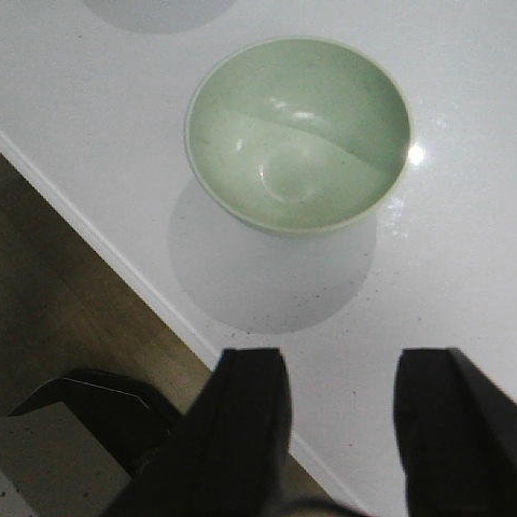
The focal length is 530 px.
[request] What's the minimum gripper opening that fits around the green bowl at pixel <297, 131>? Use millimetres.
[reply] 128 mm.
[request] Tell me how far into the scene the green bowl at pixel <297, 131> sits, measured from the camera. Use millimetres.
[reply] 357 mm.
